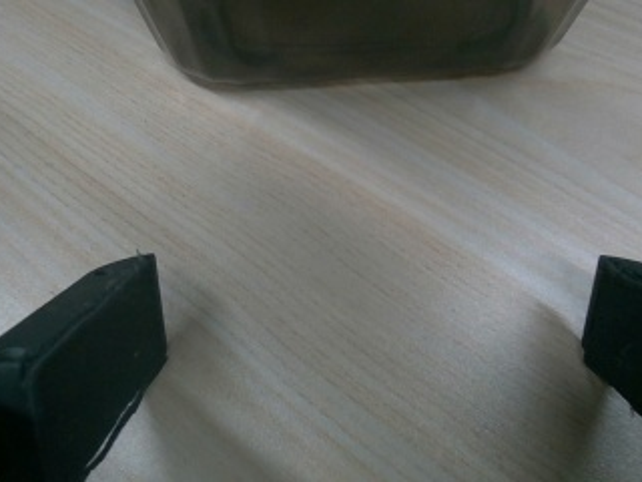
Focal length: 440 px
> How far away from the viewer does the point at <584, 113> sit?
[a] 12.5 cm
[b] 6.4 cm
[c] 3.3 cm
a
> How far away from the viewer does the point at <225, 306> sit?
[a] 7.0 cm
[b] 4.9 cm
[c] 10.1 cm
c
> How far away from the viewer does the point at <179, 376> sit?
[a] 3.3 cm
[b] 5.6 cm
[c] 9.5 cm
c
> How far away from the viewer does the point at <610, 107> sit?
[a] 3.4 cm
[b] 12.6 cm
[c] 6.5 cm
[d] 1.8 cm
b
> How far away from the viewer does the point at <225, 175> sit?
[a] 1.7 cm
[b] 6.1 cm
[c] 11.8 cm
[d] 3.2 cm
c
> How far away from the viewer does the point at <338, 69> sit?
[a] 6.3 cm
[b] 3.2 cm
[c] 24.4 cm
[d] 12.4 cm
d
